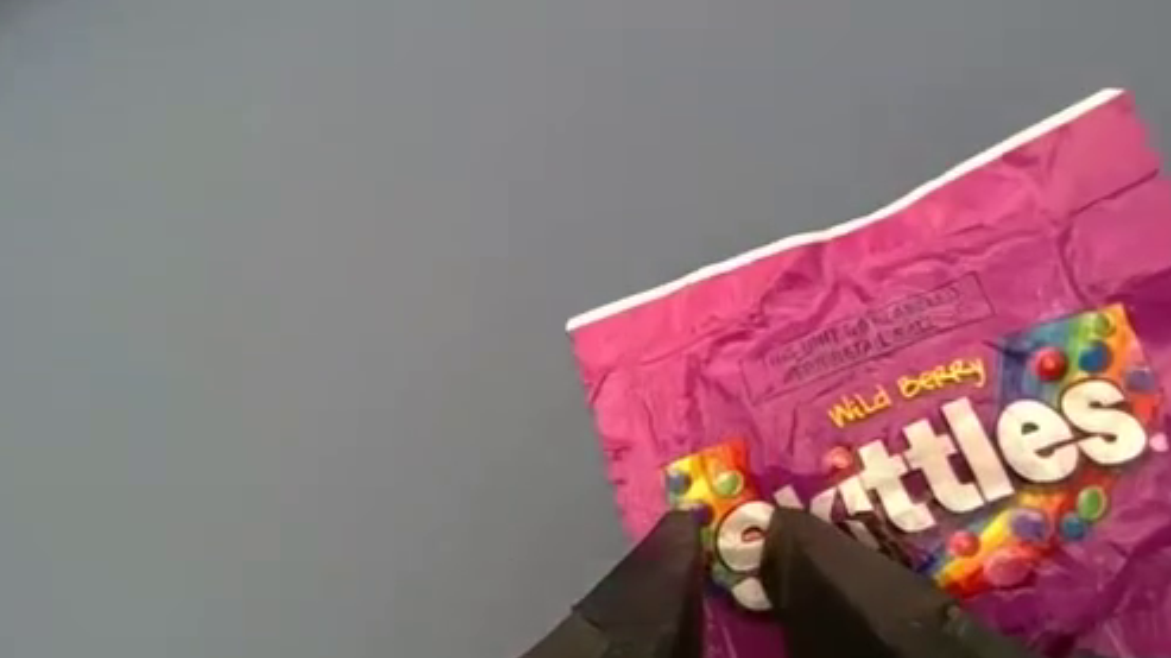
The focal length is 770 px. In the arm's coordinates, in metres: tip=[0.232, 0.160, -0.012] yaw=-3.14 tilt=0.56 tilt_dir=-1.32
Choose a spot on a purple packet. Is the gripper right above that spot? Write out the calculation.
Purple packet: pixel (948, 504)
Spot straight below the gripper: (737, 559)
Gap right in the picture ≈ 0.028 m
Gap up in the picture ≈ 0.007 m
Picture right, in the arm's axes = (cos(yaw), sin(yaw)) = (cos(-3.14), sin(-3.14)) = (-1.000, -0.002)
Picture up, in the arm's axes = (-sin(yaw), cos(yaw)) = (0.002, -1.000)
Move = gap right × picture right + gap up × picture up = 0.028 × (-1.000, -0.002) + 0.007 × (0.002, -1.000) = (-0.028, -0.007) m
Target = tip + move = (0.232, 0.160) + (-0.028, -0.007) = (0.204, 0.153) m
Length of the move = √((-0.028)² + (-0.007)²) = 0.029 m
Lined up (within 0.02 m)? 0.029 ≥ 0.02, so no
